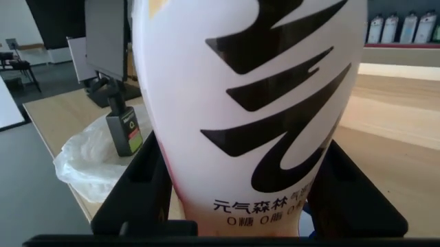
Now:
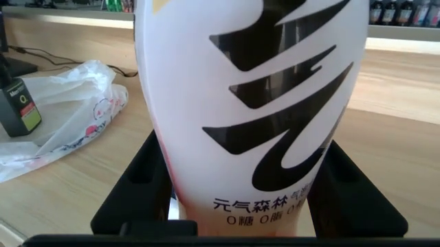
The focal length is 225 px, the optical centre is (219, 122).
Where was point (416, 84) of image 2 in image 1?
out of view
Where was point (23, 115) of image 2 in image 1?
[129, 139]
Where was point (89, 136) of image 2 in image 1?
hidden
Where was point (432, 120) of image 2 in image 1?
out of view
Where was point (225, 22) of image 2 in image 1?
moved
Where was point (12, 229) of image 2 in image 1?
out of view
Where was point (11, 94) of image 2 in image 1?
[124, 121]
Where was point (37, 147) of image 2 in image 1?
hidden
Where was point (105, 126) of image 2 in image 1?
hidden
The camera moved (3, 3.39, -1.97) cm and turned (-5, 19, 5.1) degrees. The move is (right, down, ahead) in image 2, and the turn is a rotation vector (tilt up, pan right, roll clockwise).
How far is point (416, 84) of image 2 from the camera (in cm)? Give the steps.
In image 1: out of view, so can't triangulate
Depth by eye ≈ 41.5 cm
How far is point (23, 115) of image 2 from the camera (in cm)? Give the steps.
In image 1: (129, 139)
Lens distortion: small
Without the rotation = (129, 139) rotated by (5, -19, -5.1) degrees = (27, 134)
Disparity in y = 134 - 115 = 19 px
Pixels from centre = 134 - 122 = 12 px
Depth = (focal length * move down - pixels from centre * move ahead) / disparity = (225 * 3.39 - 12 * (-1.97)) / 19 = (762.75 - (-23.64)) / 19 = 786.39 / 19 = 41.4 cm
